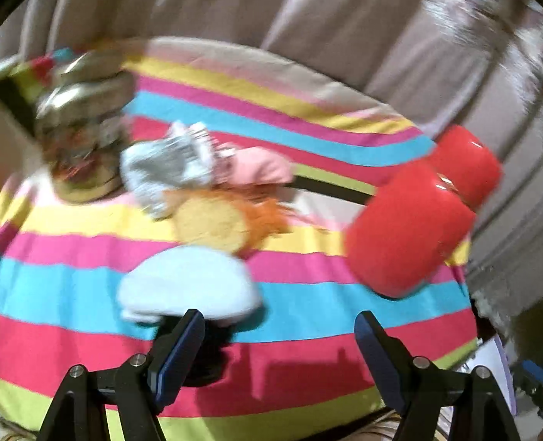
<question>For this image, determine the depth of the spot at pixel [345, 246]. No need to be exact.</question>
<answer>0.31 m.</answer>
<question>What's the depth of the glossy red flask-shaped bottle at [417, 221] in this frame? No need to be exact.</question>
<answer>0.22 m.</answer>
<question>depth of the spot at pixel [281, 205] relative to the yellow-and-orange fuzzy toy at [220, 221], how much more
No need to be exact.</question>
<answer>0.09 m.</answer>
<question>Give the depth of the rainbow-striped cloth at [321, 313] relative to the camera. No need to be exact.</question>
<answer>0.24 m.</answer>
